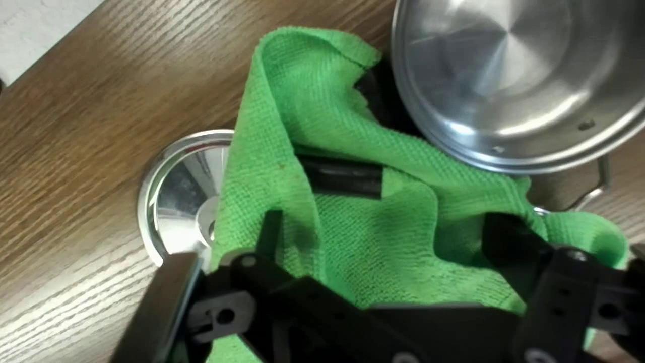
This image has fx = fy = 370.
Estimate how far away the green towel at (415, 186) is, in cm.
14.4
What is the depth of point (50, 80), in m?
0.169
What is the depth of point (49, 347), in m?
0.230
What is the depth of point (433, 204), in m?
0.151
